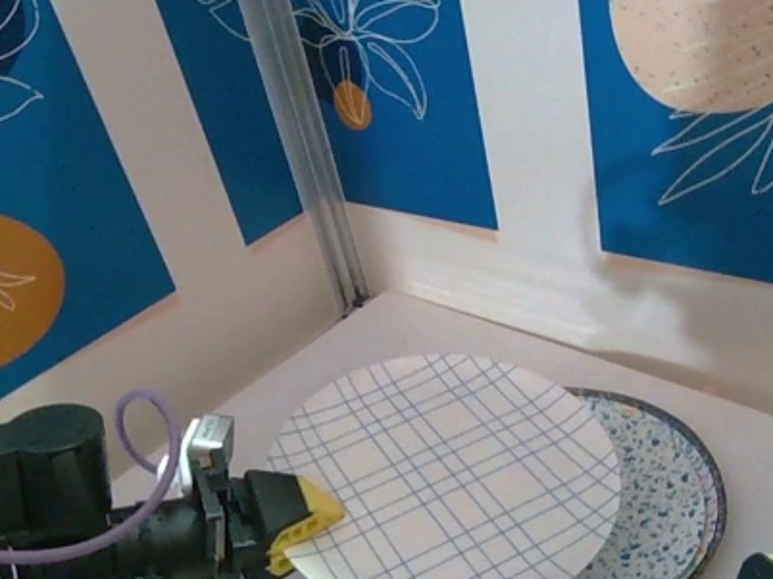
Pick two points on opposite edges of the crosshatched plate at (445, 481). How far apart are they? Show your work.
Physical size: about 20.5 cm
Edges: (324, 488), (620, 488)
Apparent size = 620 - 324 = 296 px
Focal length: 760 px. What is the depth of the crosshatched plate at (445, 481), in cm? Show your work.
Distance from the camera = focal length * physical size / apparent size = 760 * 20.5 / 296 = 52.6 cm
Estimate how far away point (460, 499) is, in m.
0.52
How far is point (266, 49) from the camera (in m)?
0.89
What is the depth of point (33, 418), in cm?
44.3
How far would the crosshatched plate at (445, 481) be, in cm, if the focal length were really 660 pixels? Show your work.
Distance from the camera = focal length * physical size / apparent size = 660 * 20.5 / 296 = 45.7 cm
